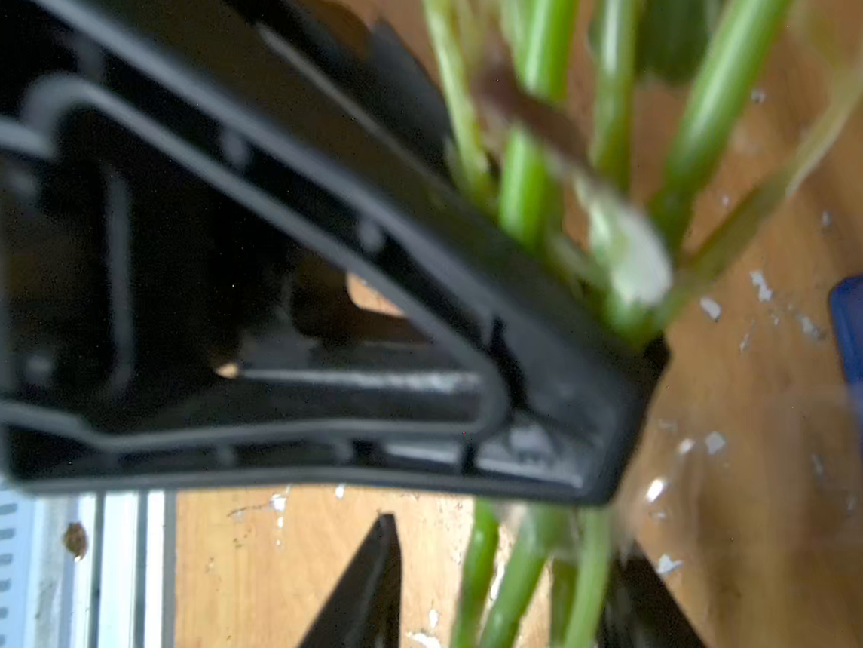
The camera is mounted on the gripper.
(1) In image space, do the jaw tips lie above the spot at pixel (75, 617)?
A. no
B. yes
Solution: B.
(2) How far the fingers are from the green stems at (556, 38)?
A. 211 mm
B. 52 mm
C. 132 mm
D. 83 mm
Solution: D.
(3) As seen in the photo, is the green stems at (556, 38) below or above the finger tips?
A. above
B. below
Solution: A.
